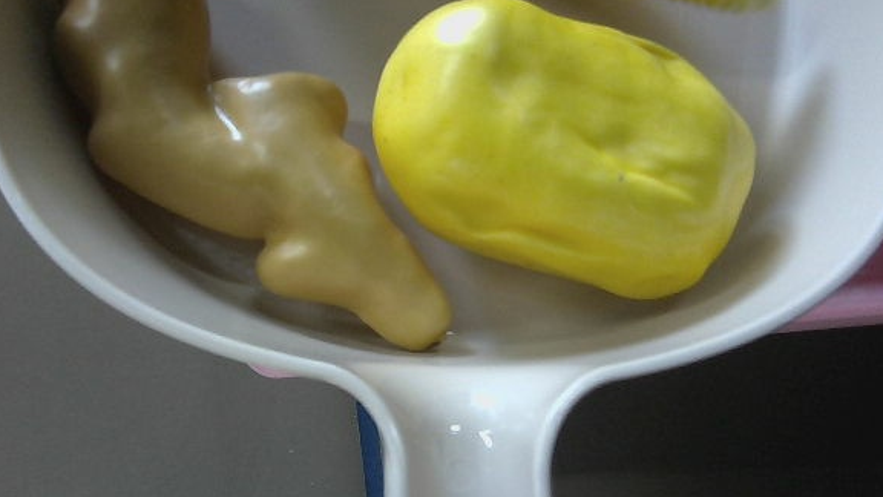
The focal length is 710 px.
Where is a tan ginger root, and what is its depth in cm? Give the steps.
Pixel: (227, 143)
Edge pixels: (184, 218), (315, 76)
Apparent size = √((315 − 184)² + (218 − 76)²) = 193 px
Physical size ≈ 4.7 cm
Distance = focal length × physical size ÷ apparent size = 710 × 4.7 ÷ 193 = 17.3 cm
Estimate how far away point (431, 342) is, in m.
0.17
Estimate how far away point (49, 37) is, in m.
0.18
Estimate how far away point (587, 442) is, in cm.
35.5
